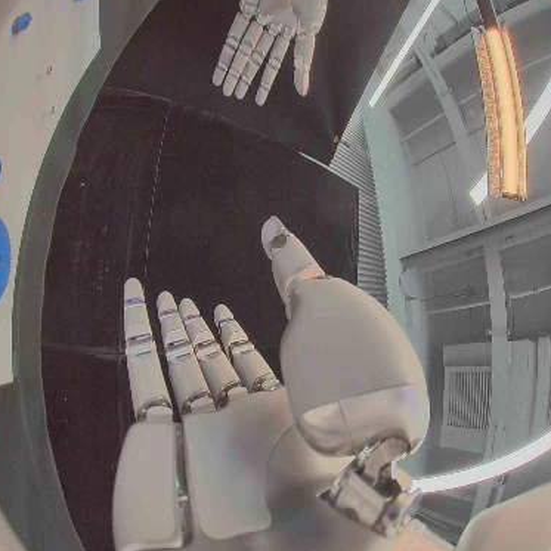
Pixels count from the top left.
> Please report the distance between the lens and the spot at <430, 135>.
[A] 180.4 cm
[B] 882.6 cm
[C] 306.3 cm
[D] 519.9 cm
[A]
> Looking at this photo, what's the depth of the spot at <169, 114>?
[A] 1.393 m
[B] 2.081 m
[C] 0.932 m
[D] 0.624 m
[D]
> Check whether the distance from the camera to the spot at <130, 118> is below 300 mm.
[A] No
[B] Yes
[A]
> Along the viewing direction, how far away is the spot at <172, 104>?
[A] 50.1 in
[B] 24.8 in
[B]
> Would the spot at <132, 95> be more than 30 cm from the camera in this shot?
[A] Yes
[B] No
[A]
